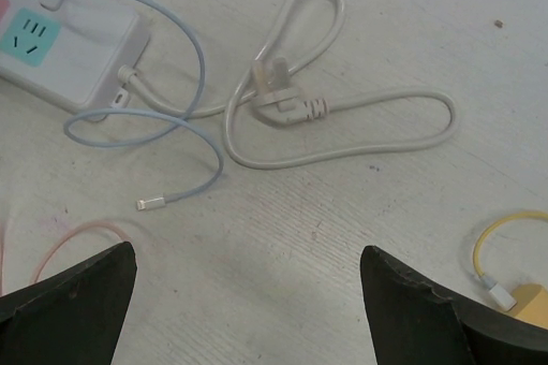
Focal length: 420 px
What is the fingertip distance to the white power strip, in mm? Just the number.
216
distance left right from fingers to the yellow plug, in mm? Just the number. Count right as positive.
168
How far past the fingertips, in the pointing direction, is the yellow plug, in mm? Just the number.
31
